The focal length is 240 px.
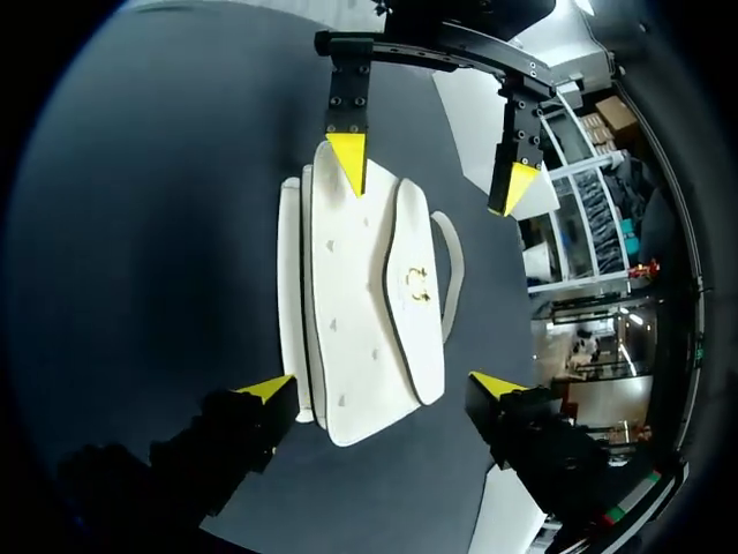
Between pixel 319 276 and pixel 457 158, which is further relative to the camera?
pixel 457 158

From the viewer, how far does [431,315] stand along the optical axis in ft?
0.653

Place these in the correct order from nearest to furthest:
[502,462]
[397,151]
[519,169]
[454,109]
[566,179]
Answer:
[502,462] → [519,169] → [397,151] → [454,109] → [566,179]

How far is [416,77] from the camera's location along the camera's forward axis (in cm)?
39.2

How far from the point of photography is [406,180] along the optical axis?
205 mm

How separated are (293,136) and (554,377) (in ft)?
13.789

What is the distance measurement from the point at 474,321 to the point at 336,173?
0.295 metres

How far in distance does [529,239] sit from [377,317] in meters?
2.851

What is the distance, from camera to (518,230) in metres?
0.607

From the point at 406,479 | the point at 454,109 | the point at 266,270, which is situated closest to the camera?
the point at 266,270

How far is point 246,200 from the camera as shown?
0.157 m

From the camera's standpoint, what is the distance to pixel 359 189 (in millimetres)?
126

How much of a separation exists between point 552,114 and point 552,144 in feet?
2.269

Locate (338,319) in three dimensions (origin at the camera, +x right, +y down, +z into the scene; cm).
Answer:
(-2.5, 1.9, 13.7)

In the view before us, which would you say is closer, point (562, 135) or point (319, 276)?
point (319, 276)

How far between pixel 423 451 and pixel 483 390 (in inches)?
8.40

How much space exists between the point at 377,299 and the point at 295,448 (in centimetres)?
13.6

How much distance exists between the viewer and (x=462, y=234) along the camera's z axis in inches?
14.37

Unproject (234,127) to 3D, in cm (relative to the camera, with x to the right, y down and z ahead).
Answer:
(-12.8, -13.8, 15.0)

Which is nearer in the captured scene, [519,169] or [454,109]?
[519,169]

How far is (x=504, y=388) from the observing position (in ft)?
0.285

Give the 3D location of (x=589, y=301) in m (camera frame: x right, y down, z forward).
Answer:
(2.241, 0.168, 1.918)

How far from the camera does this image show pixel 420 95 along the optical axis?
1.240 feet
